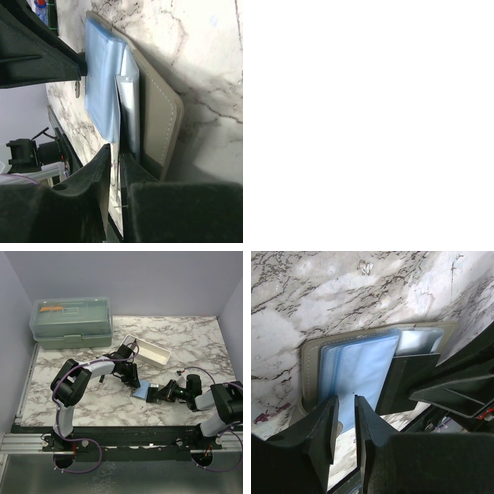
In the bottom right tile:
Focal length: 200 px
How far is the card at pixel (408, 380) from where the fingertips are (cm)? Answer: 7.9 cm.
